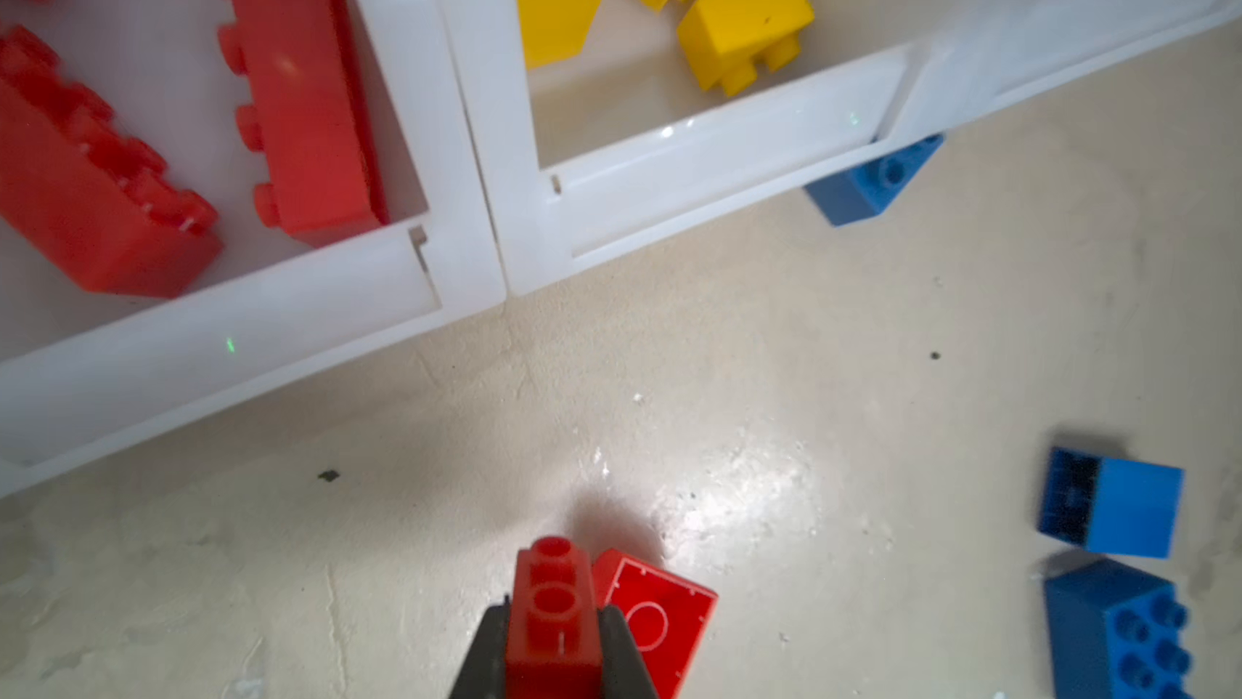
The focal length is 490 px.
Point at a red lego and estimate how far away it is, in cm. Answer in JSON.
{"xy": [555, 682], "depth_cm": 7.5}
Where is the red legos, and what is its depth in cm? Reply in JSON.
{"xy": [36, 134], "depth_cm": 9.6}
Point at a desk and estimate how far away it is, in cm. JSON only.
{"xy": [729, 493], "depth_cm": 16.1}
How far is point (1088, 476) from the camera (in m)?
0.172
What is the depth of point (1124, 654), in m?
0.167
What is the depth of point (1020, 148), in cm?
17.1
